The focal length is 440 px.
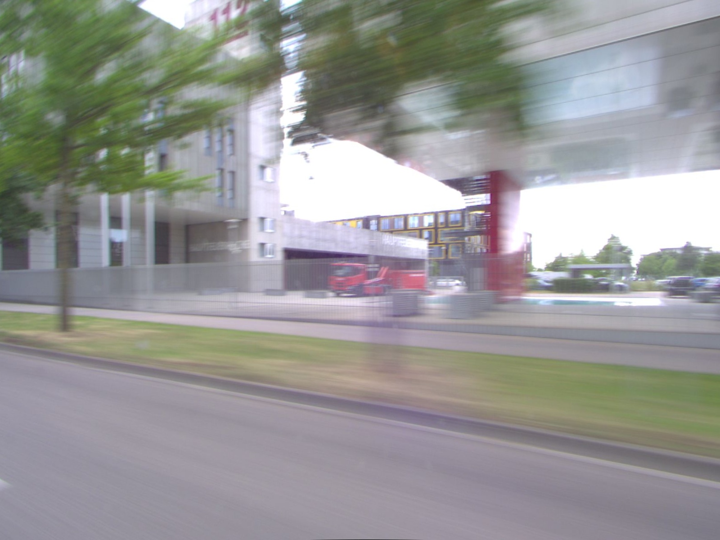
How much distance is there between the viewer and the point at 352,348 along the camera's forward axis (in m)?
10.2

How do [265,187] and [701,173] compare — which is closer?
[701,173]

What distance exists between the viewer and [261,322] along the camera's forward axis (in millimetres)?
16262

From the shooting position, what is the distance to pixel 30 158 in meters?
11.4

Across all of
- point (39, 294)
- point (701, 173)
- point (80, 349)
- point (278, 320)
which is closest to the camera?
point (80, 349)

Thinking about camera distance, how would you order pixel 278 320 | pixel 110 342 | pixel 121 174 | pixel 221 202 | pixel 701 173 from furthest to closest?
pixel 221 202 → pixel 701 173 → pixel 278 320 → pixel 121 174 → pixel 110 342

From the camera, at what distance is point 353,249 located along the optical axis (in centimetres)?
5889

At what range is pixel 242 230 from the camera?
44119 mm

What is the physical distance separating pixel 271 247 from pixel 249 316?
28.8 meters

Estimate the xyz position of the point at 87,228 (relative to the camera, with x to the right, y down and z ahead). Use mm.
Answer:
(-24234, -3540, 39700)

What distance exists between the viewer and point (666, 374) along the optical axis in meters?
7.26

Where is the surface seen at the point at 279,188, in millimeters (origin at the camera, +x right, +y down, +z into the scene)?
(-8483, -8291, 47016)

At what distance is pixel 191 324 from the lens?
15.7m

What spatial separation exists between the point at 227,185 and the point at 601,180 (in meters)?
30.5

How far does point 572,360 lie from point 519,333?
335cm

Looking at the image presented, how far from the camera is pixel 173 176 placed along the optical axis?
15408 mm

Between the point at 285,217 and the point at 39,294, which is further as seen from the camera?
the point at 285,217

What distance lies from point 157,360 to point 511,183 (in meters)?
22.3

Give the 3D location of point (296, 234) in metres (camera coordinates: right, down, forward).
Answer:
(-7.03, -3.74, 49.13)

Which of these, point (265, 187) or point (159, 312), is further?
point (265, 187)

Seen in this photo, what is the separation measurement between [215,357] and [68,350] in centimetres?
362

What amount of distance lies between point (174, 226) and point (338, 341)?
1610 inches

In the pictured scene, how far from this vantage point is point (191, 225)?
48.5 meters
